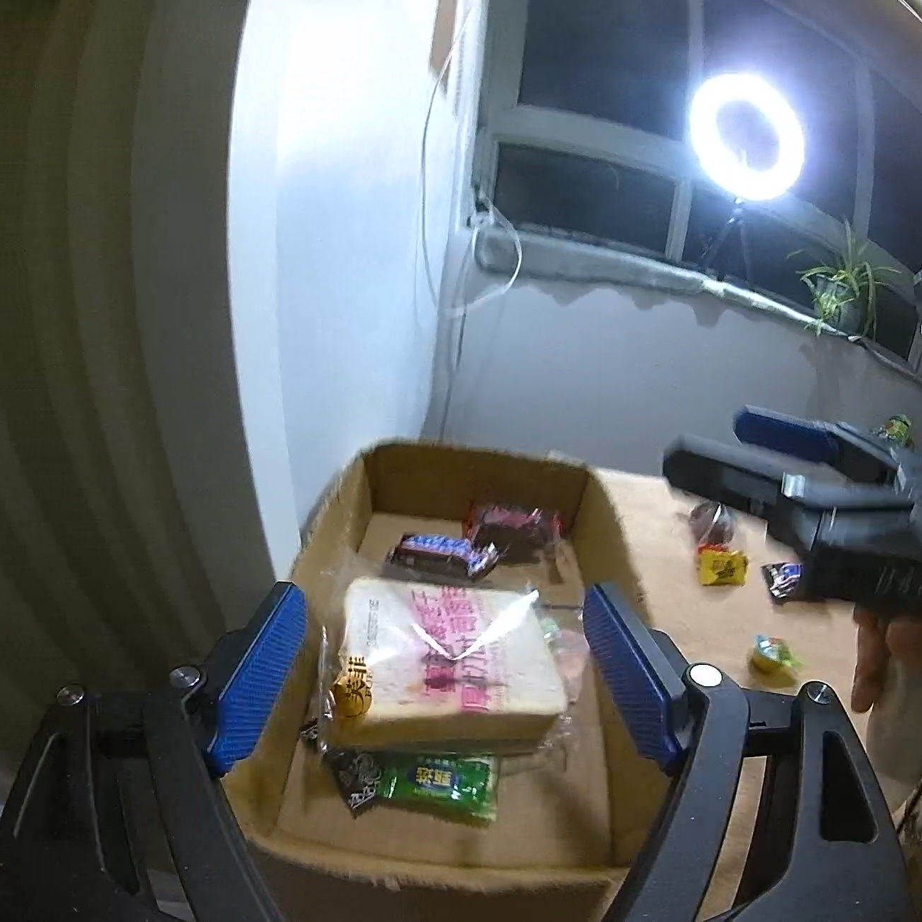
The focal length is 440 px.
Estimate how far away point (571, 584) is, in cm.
27.8
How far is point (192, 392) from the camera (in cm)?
13.0
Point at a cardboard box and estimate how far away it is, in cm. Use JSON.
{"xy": [565, 837], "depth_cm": 14.0}
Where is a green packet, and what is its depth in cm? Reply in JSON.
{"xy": [451, 785], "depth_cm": 15.3}
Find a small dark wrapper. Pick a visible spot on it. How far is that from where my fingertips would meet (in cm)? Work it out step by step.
Where the fingertips would meet: at (444, 586), depth: about 13.1 cm
Small dark wrapper: at (522, 535), depth: about 28.1 cm
Ahead = object depth - fingertip depth = 28.1 - 13.1 = 15.0 cm
Right of the fingertips: about 5.1 cm
Down from the fingertips: about 0.7 cm
Total distance = sqrt(ahead^2 + right^2 + down^2) = sqrt(15.0^2 + 5.1^2 + 0.7^2) = 15.9 cm
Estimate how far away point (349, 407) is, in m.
0.298
